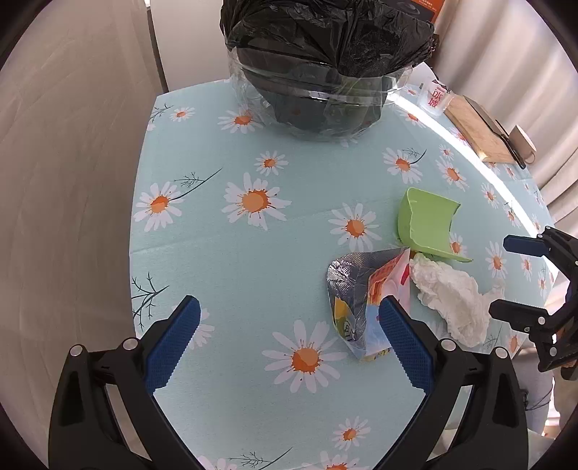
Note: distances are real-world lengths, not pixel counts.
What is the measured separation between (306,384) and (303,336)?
4.3cm

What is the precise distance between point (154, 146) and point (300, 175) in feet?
0.663

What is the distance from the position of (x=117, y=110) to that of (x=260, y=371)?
0.745 m

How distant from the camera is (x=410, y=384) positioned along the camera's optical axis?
0.155 meters

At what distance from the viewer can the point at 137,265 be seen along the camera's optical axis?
0.181 metres

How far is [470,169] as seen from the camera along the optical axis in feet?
0.946

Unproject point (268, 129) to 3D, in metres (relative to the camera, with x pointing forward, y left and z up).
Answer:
(0.266, 0.026, 0.137)

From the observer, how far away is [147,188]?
217 millimetres

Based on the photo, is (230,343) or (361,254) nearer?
(230,343)

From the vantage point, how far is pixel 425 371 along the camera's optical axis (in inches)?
2.26

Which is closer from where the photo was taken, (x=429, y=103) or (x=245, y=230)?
(x=245, y=230)

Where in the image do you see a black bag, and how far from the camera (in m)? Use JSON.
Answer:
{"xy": [325, 64], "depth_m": 0.146}

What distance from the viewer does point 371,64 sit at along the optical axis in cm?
14.2

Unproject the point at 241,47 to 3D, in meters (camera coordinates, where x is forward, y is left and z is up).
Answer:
(0.153, 0.045, 0.179)

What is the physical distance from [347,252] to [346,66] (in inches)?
6.74

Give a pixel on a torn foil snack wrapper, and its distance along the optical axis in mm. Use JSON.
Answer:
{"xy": [364, 300], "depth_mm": 153}

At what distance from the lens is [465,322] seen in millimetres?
158

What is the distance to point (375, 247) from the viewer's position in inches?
8.25
